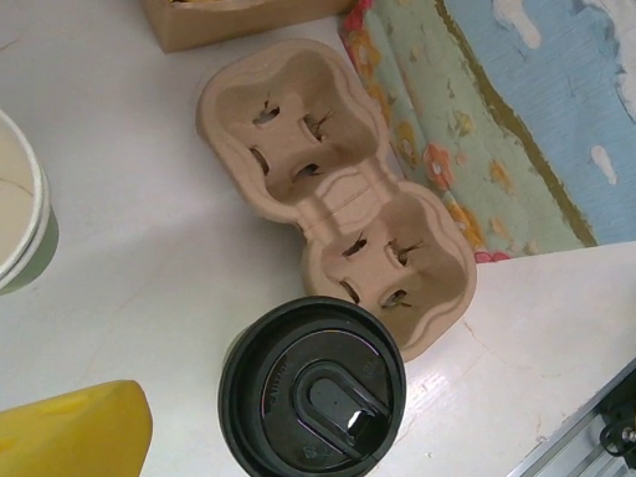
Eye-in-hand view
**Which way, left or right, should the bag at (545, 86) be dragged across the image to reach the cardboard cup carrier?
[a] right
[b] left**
[b]

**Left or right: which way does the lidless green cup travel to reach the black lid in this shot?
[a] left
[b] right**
[b]

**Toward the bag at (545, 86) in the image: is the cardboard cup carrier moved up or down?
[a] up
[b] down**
[a]

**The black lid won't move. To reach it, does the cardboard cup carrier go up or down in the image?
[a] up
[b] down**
[b]

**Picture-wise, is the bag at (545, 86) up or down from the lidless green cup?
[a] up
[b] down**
[a]

